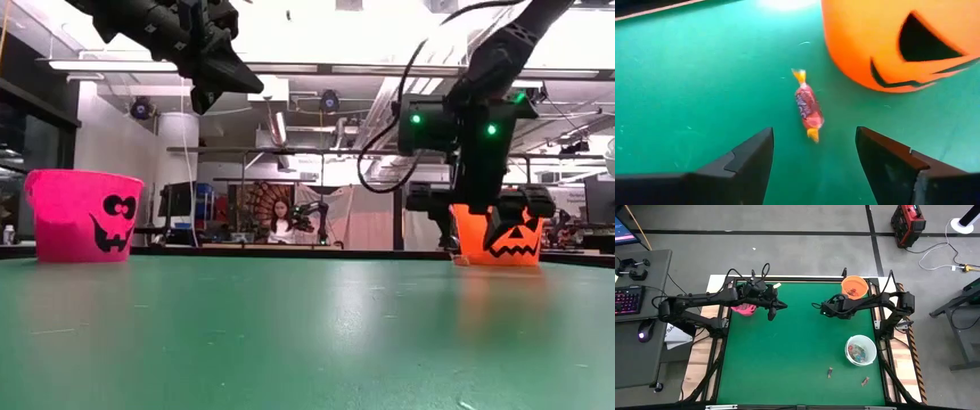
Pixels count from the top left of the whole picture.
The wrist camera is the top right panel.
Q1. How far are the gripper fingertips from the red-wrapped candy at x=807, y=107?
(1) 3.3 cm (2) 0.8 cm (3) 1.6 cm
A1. (1)

